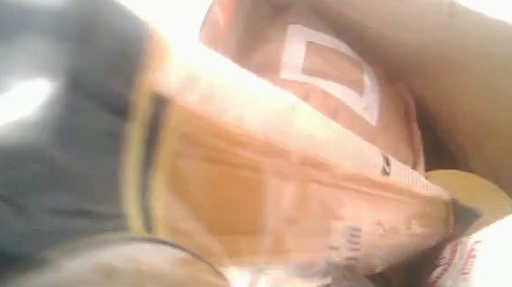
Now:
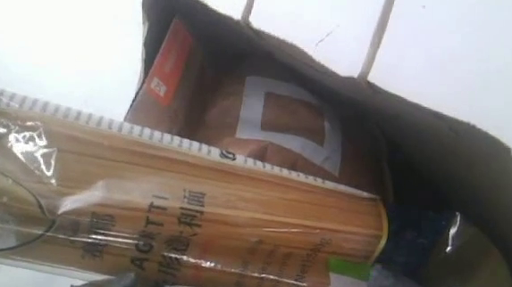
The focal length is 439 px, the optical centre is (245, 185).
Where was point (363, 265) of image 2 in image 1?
moved
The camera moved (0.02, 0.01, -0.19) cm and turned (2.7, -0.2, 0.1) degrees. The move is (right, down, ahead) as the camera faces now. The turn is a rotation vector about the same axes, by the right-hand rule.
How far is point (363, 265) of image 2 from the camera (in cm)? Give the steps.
Same point in image 1: it moved, so can't triangulate
Estimated depth ≈ 16.1 cm
